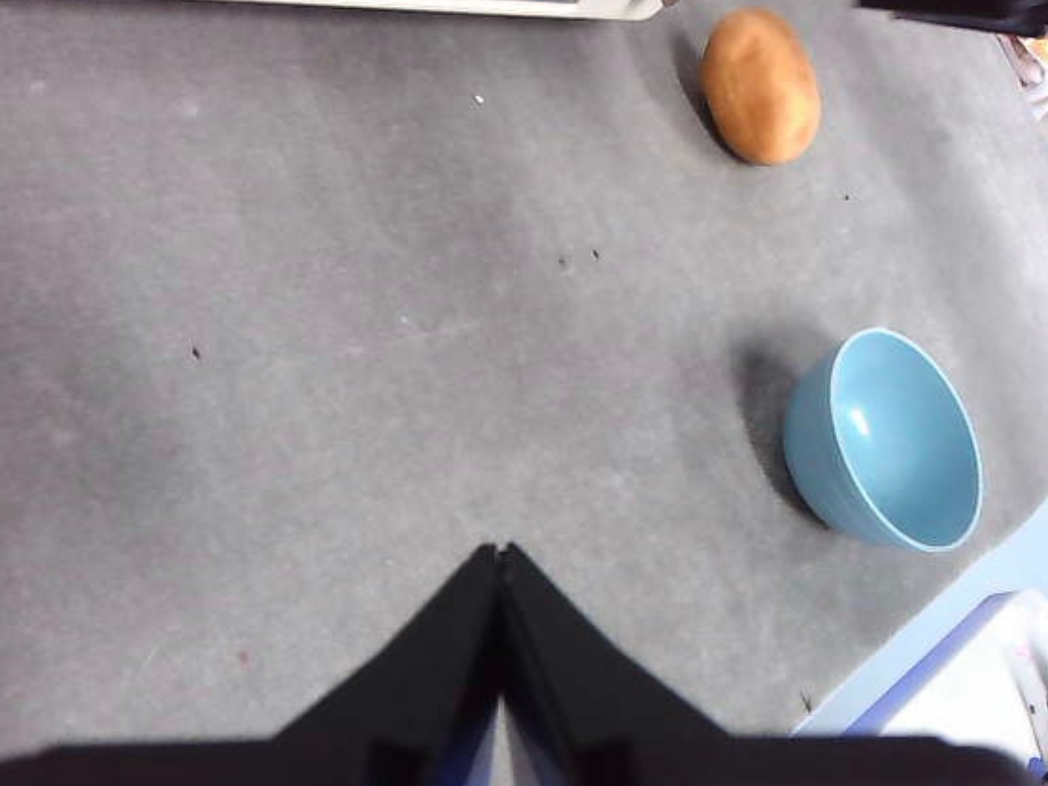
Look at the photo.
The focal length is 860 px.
> What length does the potato have? Reply in plain English.
9.3 centimeters, roughly.
